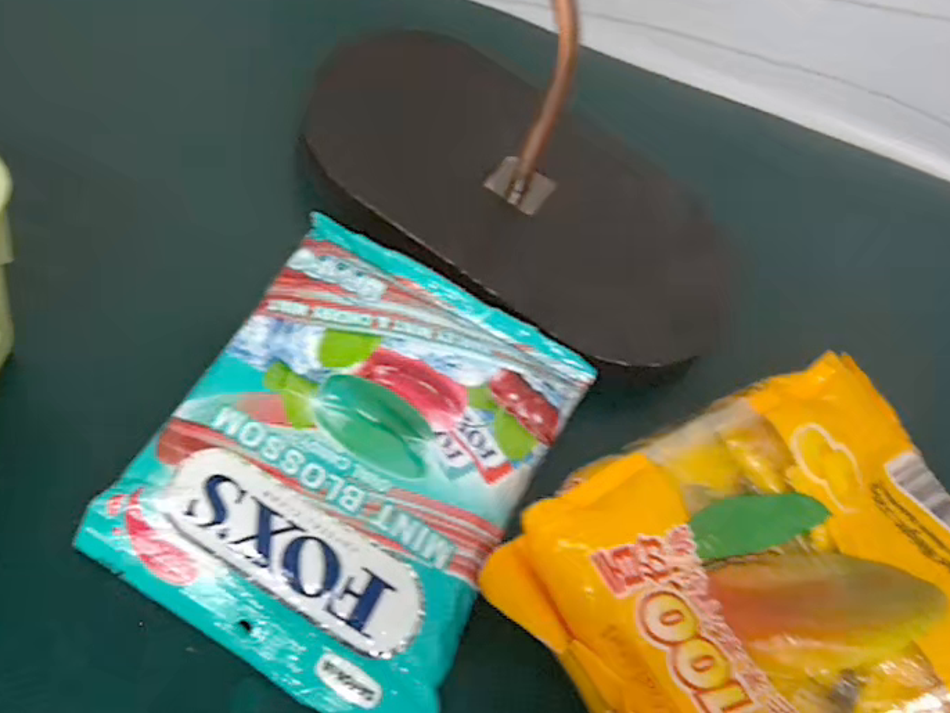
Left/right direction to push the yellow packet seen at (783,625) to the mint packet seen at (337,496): left.
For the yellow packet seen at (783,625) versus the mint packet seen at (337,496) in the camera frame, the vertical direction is down.
